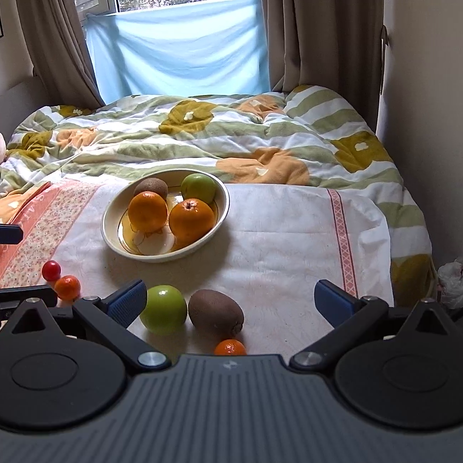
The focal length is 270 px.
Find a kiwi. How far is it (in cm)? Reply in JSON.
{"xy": [150, 186], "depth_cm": 41.4}
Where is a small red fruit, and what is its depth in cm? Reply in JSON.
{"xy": [50, 270], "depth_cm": 33.6}
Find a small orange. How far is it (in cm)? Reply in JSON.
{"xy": [230, 347], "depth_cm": 23.8}
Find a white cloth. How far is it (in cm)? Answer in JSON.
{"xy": [296, 242], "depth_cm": 36.8}
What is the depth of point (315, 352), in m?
0.06
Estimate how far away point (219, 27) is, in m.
1.26
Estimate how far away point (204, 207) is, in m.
0.36
